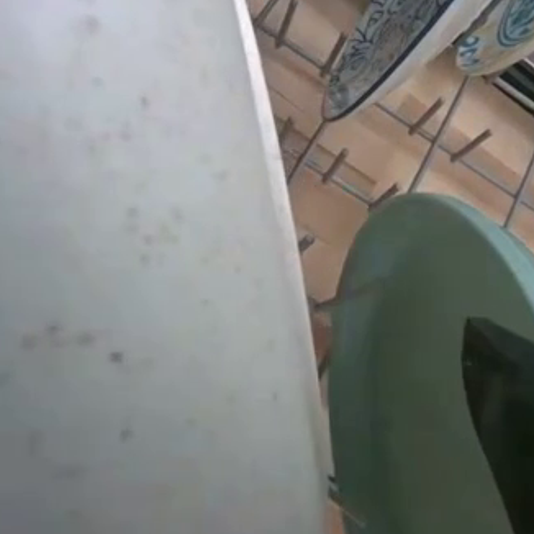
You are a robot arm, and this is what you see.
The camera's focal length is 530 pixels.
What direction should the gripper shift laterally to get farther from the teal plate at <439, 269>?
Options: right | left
left
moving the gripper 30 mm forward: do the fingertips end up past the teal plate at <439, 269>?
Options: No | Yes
No
